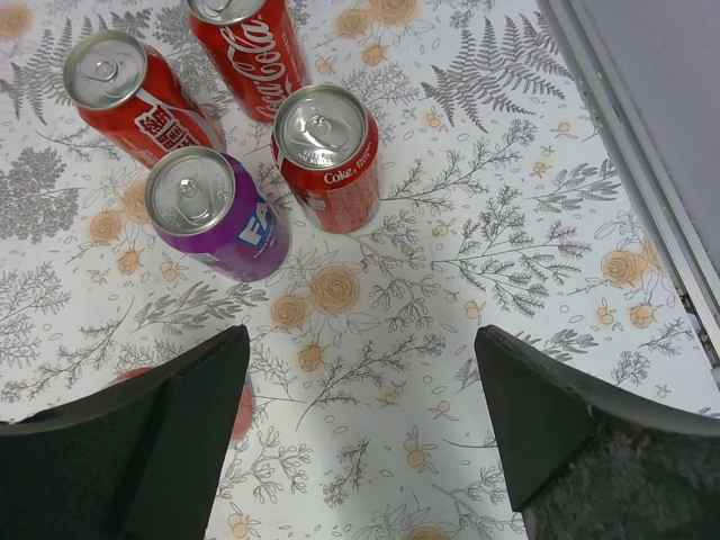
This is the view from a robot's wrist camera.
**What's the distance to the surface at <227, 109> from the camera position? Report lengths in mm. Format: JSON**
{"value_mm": 386}

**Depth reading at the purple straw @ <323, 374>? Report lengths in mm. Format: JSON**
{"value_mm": null}

